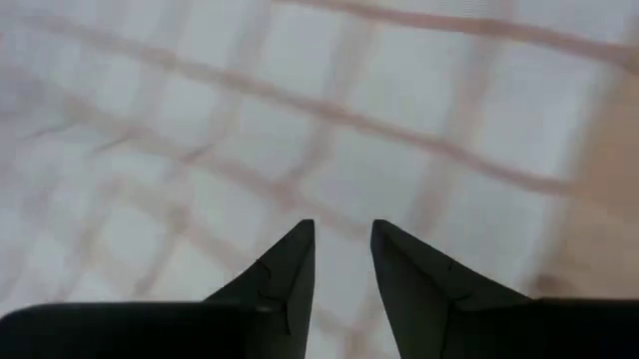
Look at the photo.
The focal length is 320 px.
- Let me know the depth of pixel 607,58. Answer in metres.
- Its depth is about 0.142 metres.
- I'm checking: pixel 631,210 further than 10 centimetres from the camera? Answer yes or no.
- Yes
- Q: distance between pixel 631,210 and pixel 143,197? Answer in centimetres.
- approx 27.3 centimetres
